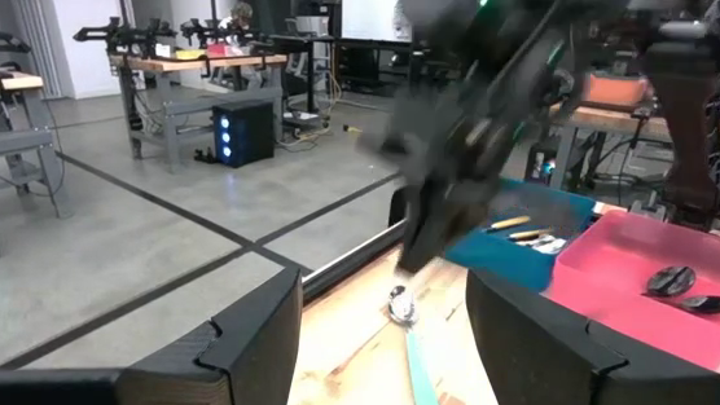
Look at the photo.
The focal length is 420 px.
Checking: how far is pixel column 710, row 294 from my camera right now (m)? 0.571m from the camera.
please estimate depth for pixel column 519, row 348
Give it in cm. Depth: 8.0cm.
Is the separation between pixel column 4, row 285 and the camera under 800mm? no
